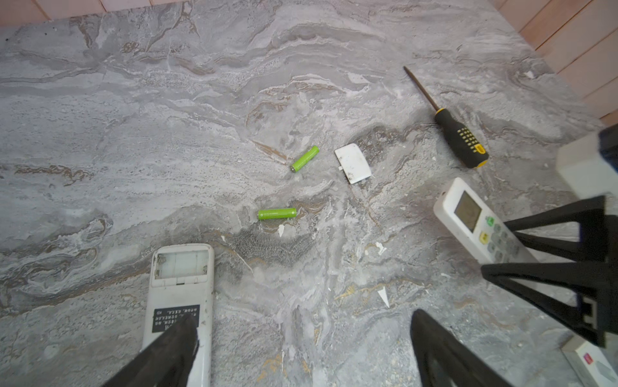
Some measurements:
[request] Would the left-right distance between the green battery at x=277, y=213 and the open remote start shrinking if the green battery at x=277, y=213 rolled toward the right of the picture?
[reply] no
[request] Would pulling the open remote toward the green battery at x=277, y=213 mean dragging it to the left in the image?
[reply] no
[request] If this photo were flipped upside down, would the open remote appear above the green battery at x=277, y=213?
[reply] yes
